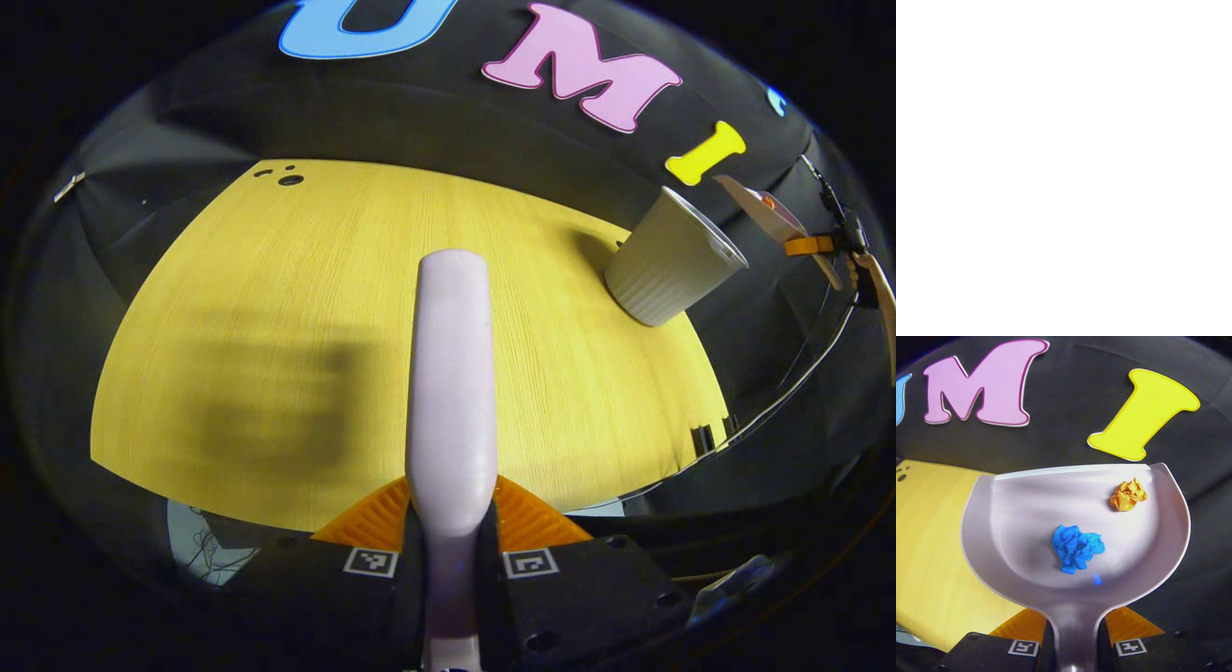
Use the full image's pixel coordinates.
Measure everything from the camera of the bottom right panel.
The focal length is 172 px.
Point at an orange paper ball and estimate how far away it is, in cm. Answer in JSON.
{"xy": [1128, 495], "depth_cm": 15.8}
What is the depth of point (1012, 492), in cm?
16.8
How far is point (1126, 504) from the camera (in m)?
0.157
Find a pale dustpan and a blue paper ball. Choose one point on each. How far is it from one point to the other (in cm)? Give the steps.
Pale dustpan: pixel (1019, 513), depth ≈ 16.5 cm
Blue paper ball: pixel (1077, 547), depth ≈ 14.7 cm
Gap across the image ≈ 6.6 cm
Depth gap = 16.5 − 14.7 = 1.8 cm
Distance = √(gap across the image² + depth gap²) = √(6.6² + 1.8²) = 6.8 cm
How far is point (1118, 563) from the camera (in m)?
0.147
